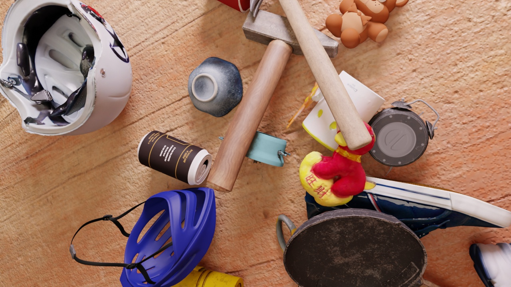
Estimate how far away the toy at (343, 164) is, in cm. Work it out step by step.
Opposite edges: (339, 131), (339, 205)
Real size across the view ≈ 10.6 cm
Size in pixels = 205 - 131 = 74 px
Focal length ≈ 370 px
Depth = focal length * real size / size in pixels = 370 * 10.6 / 74 = 53.0 cm
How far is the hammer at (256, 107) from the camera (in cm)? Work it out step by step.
Opposite edges: (285, 17), (213, 188)
Real size across the view ≈ 29.4 cm
Size in pixels = sqrt((285 - 213)^2 + (188 - 17)^2) = 186 px
Depth = focal length * real size / size in pixels = 370 * 29.4 / 186 = 58.5 cm
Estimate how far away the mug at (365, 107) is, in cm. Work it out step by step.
Opposite edges: (363, 83), (315, 139)
Real size across the view ≈ 11.6 cm
Size in pixels = sqrt((363 - 315)^2 + (139 - 83)^2) = 74 px
Depth = focal length * real size / size in pixels = 370 * 11.6 / 74 = 58.0 cm
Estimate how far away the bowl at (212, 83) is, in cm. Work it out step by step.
Opposite edges: (215, 56), (215, 116)
Real size across the view ≈ 10.8 cm
Size in pixels = 116 - 56 = 60 px
Depth = focal length * real size / size in pixels = 370 * 10.8 / 60 = 66.6 cm
